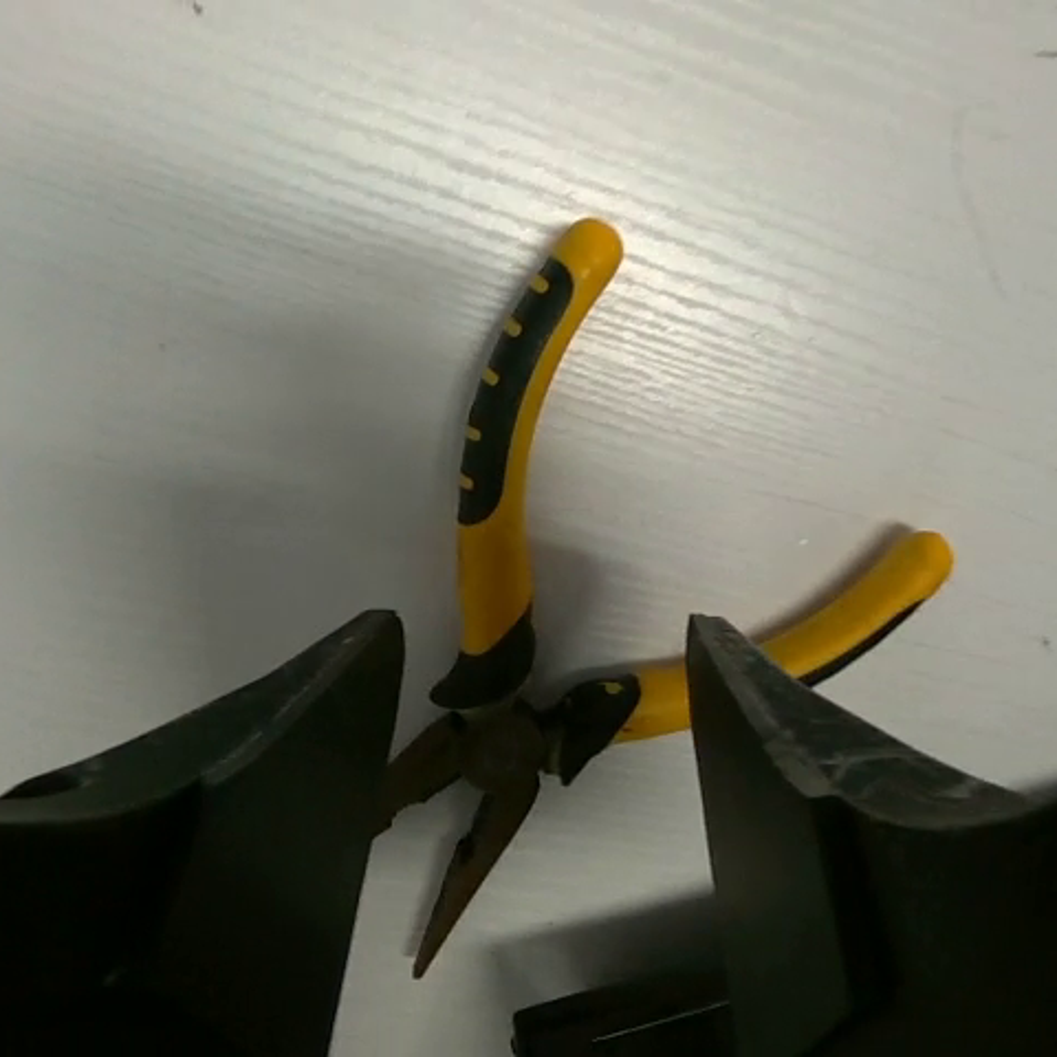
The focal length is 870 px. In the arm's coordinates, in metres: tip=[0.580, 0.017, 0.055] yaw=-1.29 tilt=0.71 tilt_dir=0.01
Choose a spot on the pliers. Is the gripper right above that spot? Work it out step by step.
Pliers: pixel (492, 738)
Spot straight below the gripper: (518, 596)
Gap right in the picture ≈ -0.006 m
Gap up in the picture ≈ -0.032 m
Picture right, in the arm's axes = (cos(yaw), sin(yaw)) = (cos(-1.29), sin(-1.29)) = (0.277, -0.961)
Picture up, in the arm's axes = (-sin(yaw), cos(yaw)) = (0.961, 0.277)
Move = gap right × picture right + gap up × picture up = -0.006 × (0.277, -0.961) + (-0.032) × (0.961, 0.277) = (-0.032, -0.003) m
Goal = tip + move = (0.580, 0.017) + (-0.032, -0.003) = (0.548, 0.014) m
Distance to move = √((-0.032)² + (-0.003)²) = 0.032 m
Lined up (within 0.02 m)? 0.032 ≥ 0.02, so no
